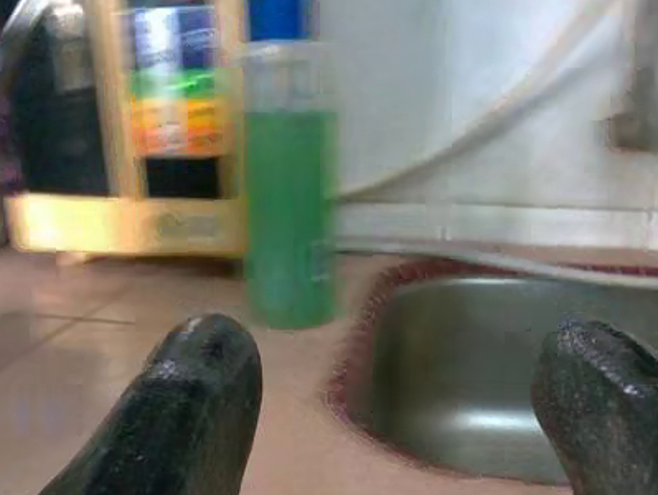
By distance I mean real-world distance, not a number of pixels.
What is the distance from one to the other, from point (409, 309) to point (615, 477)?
45.5cm

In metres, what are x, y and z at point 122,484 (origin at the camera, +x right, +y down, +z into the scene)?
(-0.020, 0.022, 0.062)

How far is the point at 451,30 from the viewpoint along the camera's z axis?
59.7cm

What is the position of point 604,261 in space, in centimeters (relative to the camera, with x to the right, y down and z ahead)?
(23.8, 1.2, 57.1)

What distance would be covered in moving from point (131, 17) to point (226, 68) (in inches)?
2.85

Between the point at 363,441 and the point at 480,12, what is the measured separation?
43.6cm

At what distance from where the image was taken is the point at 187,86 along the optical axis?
1.532 ft

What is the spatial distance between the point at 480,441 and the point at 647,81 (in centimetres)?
32.8

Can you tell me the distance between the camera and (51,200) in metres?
0.51

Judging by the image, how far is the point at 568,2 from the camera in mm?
576

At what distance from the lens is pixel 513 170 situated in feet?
2.01

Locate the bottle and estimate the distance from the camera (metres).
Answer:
[289,182], 0.393 metres

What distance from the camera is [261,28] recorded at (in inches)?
15.53

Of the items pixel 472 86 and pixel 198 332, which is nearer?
pixel 198 332

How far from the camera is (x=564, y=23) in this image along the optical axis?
579mm

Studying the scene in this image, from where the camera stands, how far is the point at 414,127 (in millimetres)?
618

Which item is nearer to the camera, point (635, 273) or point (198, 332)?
point (198, 332)

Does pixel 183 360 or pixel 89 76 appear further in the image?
pixel 89 76
